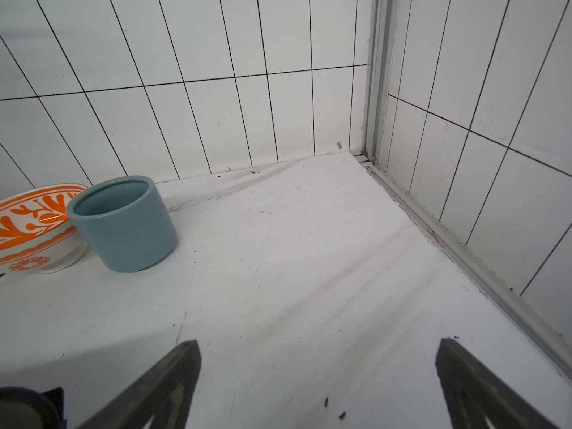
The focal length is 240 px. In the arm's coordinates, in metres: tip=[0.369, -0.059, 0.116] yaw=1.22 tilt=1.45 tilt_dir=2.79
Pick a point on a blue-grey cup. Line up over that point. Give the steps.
Blue-grey cup: at (116, 213)
Spot straight below the gripper: below the image
Gap right in the image ≈ -0.182 m
Gap up in the image ≈ 0.133 m
Image right, in the arm's axes = (cos(yaw), sin(yaw)) = (cos(1.22), sin(1.22)) = (0.344, 0.939)
Image up, in the arm's axes = (-sin(yaw), cos(yaw)) = (-0.939, 0.344)
Move = gap right × image right + gap up × image up = -0.182 × (0.344, 0.939) + 0.133 × (-0.939, 0.344) = (-0.187, -0.125) m
Goal = tip + move = (0.369, -0.059) + (-0.187, -0.125) = (0.182, -0.184) m
Distance to move = √((-0.187)² + (-0.125)²) = 0.225 m
Lined up already (within 0.02 m)? 0.225 ≥ 0.02, so no
